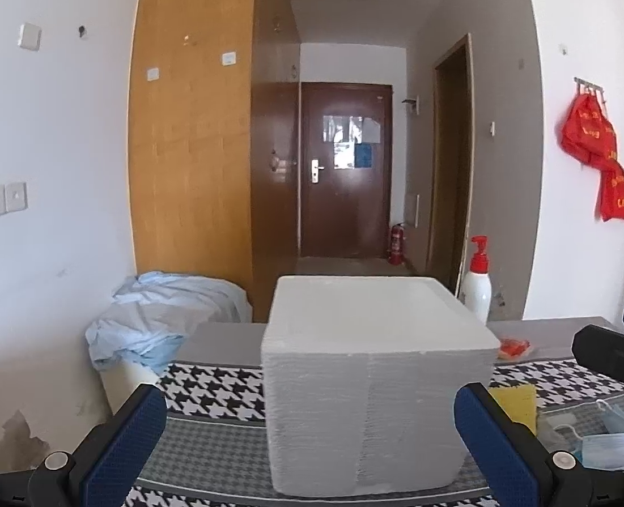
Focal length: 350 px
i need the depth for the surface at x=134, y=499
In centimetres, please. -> 23.4
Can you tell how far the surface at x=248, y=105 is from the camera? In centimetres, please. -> 134.0
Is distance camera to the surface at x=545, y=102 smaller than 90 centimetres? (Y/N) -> N
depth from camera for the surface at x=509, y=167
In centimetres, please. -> 153.8
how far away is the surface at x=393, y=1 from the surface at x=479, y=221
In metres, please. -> 2.007
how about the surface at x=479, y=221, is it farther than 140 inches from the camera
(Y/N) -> N
